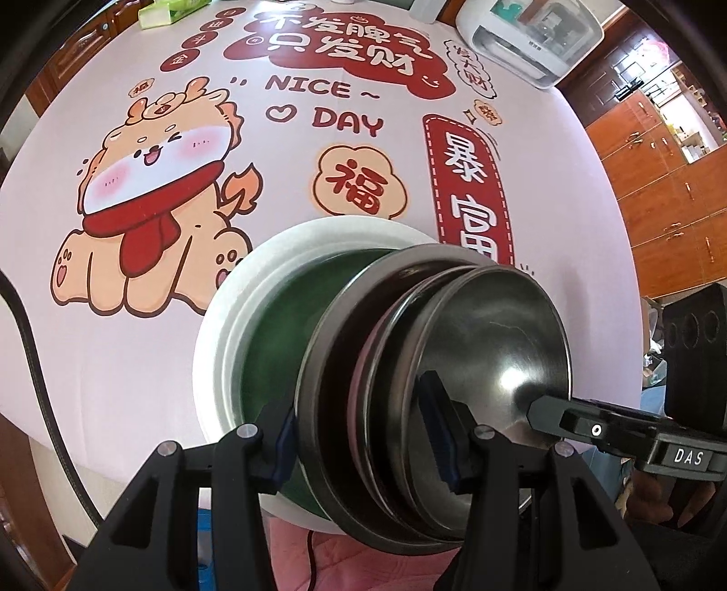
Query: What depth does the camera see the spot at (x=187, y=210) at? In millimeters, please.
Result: 177
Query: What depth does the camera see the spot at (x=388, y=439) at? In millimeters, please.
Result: 83
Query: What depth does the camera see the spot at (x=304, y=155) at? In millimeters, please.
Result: 210
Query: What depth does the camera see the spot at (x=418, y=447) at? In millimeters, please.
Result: 108
